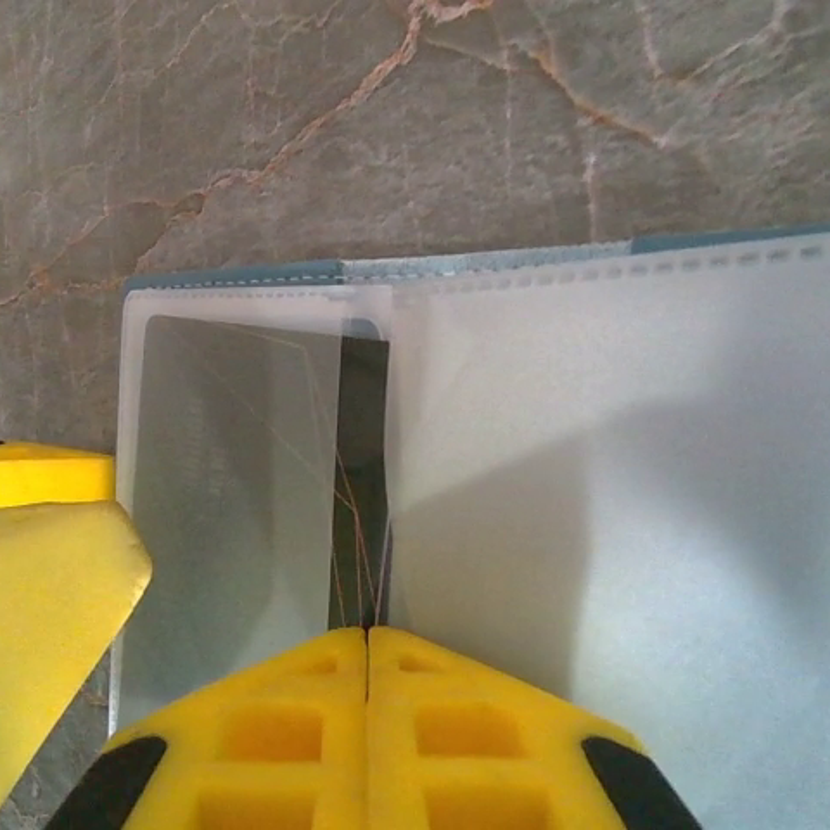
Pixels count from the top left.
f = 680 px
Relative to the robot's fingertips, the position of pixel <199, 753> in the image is lower.
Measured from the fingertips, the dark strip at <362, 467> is 27 millimetres away.
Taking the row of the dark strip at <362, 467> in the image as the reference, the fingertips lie below it.
